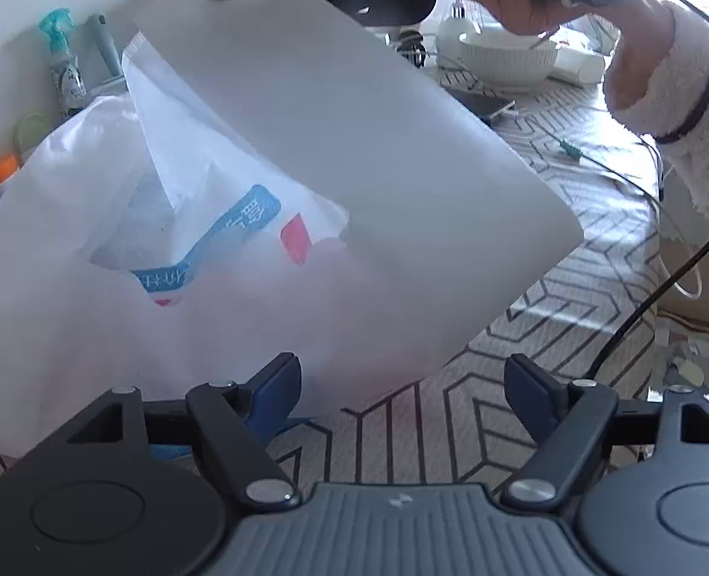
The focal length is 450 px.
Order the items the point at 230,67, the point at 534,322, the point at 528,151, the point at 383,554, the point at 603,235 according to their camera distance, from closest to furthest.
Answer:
the point at 383,554 → the point at 230,67 → the point at 534,322 → the point at 603,235 → the point at 528,151

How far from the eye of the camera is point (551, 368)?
19.8 centimetres

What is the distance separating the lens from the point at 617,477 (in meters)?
0.057

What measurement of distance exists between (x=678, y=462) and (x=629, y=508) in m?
0.016

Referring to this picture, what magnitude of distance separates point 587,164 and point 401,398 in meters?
0.294

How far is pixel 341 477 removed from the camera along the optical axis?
172 millimetres

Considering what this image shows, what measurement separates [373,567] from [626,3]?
30.1cm

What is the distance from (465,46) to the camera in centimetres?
51.7

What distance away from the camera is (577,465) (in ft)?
0.210

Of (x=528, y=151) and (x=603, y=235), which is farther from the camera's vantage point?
(x=528, y=151)

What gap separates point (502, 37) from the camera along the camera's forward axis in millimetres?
558

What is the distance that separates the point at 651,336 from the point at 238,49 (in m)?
0.262

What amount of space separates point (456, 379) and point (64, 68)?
59.5 centimetres

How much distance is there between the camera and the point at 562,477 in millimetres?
62

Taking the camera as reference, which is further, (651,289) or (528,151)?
(528,151)

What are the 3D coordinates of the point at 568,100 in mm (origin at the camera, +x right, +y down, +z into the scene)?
(277, -244, 499)

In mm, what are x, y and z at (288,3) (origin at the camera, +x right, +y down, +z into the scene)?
(-38, -145, 195)

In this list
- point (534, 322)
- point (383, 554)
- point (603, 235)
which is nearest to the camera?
point (383, 554)

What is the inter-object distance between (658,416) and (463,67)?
670 mm

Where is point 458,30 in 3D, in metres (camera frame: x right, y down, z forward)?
(0.155, -0.399, 0.596)

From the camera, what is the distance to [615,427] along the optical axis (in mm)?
84

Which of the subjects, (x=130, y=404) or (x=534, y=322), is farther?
(x=534, y=322)

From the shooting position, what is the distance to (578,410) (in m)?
0.083
